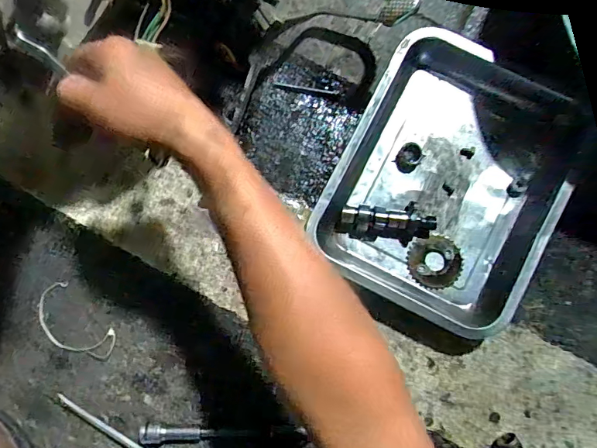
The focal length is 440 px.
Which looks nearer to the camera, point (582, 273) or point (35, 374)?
point (582, 273)

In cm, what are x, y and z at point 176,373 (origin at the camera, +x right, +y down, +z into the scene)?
(-14.8, 18.2, 54.0)

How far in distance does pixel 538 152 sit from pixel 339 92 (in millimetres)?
242

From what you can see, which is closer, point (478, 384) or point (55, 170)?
point (478, 384)

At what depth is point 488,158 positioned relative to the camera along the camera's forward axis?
20.55 inches

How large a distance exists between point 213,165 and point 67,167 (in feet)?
1.136

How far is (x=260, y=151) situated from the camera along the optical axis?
1.796ft

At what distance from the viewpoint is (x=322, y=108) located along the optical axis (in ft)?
1.800

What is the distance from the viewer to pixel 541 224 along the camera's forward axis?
1.598 ft

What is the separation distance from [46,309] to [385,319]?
1.369 feet

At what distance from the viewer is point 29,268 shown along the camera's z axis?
55.9cm

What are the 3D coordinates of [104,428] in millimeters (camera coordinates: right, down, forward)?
(-237, 249, 543)

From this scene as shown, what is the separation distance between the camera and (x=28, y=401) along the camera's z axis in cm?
55.0

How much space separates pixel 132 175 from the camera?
21.61 inches

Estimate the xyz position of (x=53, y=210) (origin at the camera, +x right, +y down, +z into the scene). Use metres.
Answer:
(-0.307, -0.017, 0.556)

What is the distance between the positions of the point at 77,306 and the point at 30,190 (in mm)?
159

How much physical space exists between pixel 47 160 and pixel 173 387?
326 millimetres

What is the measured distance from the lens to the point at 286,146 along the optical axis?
0.548 metres

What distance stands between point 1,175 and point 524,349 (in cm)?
67.0

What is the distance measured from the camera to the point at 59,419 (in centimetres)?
55.0
